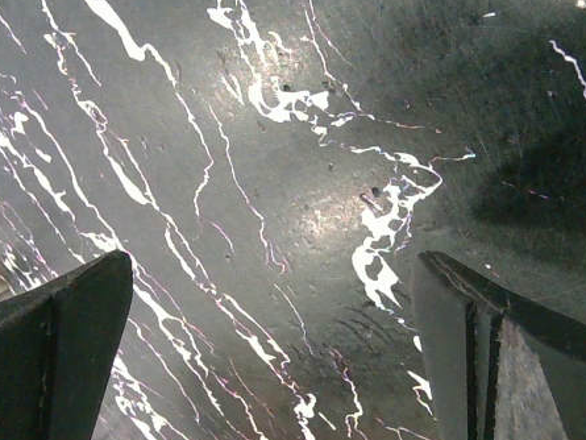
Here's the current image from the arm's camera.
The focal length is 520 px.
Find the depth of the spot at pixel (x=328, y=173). 175 millimetres.
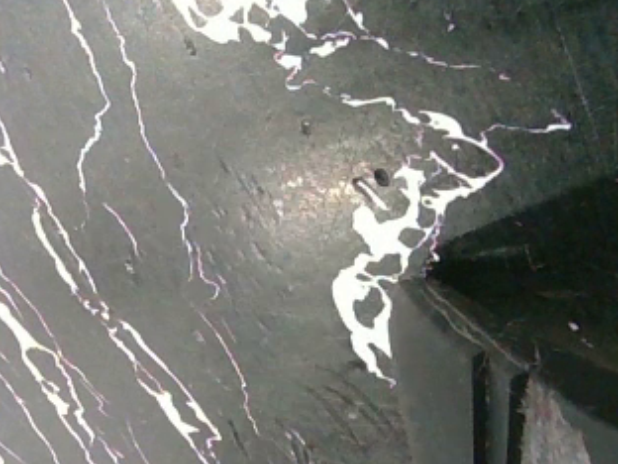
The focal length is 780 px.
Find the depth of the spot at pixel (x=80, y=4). 164 millimetres.
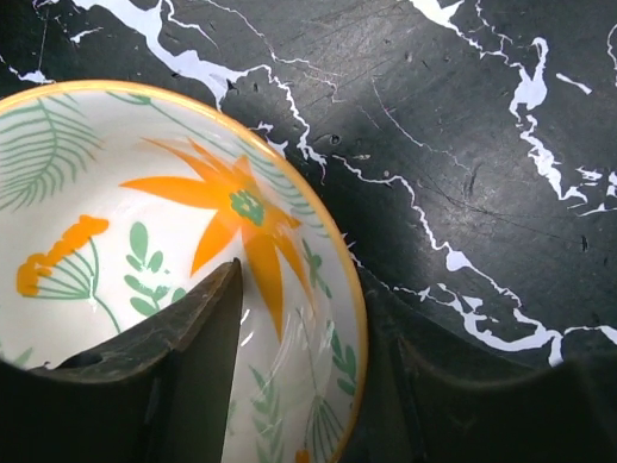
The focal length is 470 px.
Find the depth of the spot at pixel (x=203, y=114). 95 millimetres.
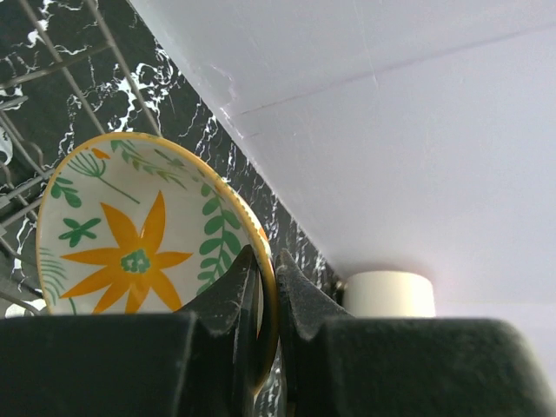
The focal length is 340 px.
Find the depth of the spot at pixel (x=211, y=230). 170 millimetres.
